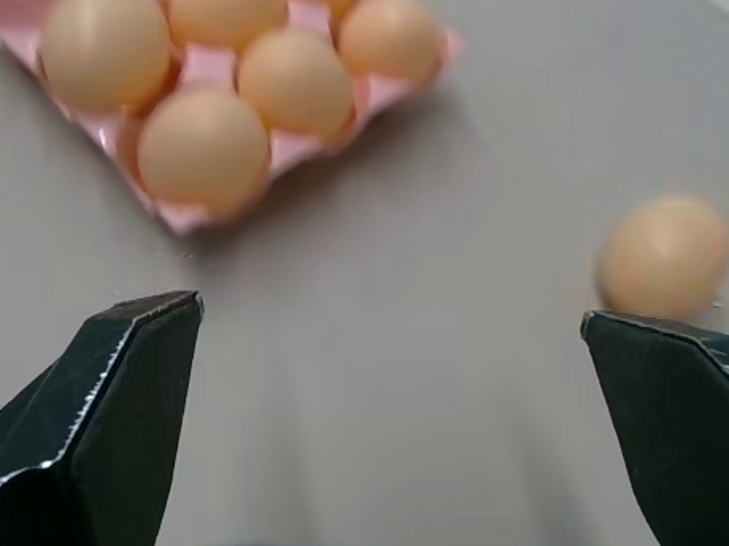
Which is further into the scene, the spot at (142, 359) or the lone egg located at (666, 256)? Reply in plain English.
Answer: The lone egg located at (666, 256) is more distant.
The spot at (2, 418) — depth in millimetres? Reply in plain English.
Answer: 60 mm or so.
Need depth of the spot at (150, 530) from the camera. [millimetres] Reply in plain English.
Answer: 74 mm or so.
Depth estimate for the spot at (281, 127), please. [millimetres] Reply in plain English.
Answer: Its depth is about 209 mm.
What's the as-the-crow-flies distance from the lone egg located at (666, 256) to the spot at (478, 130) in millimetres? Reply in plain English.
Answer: Just about 88 mm.
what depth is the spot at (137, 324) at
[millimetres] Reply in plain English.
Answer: It's about 74 mm away.
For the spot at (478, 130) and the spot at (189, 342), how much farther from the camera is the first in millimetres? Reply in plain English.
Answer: 158 mm more distance.
